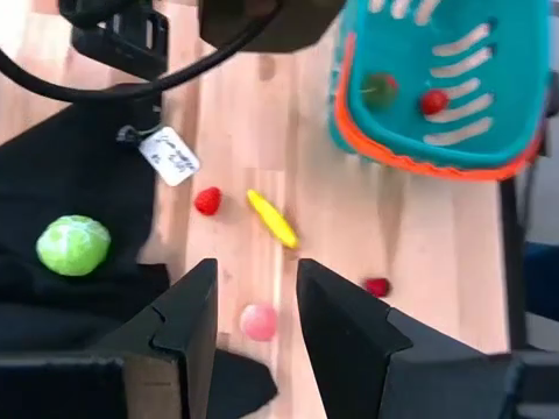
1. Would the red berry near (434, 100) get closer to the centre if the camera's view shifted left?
No
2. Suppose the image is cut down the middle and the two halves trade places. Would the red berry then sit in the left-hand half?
Yes
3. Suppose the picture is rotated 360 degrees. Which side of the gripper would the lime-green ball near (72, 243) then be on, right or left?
Left
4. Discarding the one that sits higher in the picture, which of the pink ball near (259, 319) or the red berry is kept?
The pink ball
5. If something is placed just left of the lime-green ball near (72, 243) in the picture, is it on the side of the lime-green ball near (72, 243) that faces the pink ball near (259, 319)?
No
